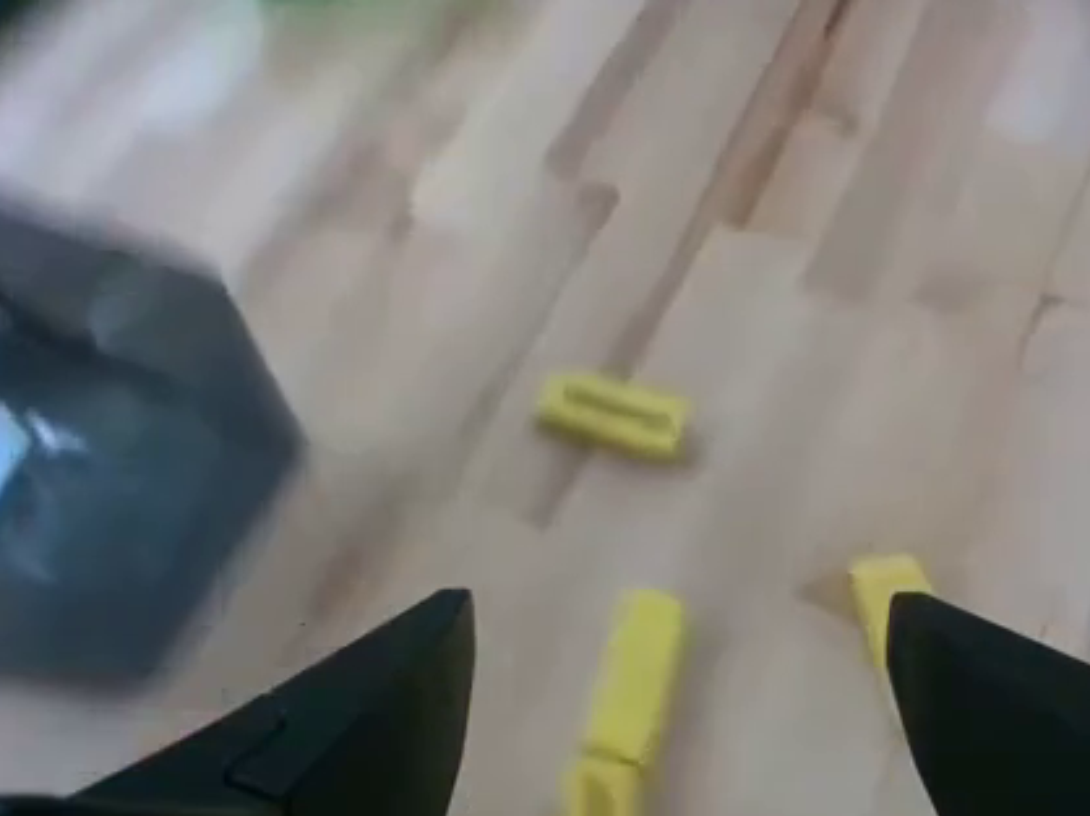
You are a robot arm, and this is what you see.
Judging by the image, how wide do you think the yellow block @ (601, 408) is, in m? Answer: ~0.024 meters
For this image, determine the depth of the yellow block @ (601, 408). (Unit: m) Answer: ~0.309 meters
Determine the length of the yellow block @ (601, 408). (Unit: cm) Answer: ~5.4 centimeters
